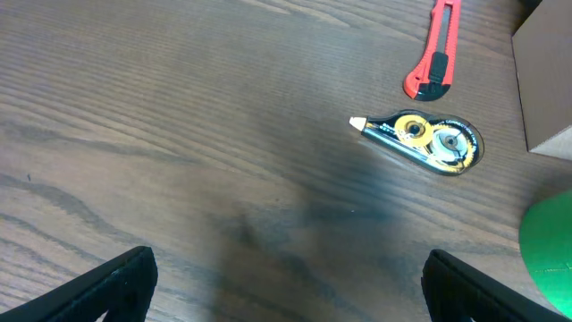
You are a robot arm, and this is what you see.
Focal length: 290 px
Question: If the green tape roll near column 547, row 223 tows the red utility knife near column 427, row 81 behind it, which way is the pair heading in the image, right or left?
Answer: right

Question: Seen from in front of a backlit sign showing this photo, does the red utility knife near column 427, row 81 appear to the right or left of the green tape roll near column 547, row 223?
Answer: left

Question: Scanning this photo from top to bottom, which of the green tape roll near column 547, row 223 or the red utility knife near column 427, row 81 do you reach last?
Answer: the green tape roll

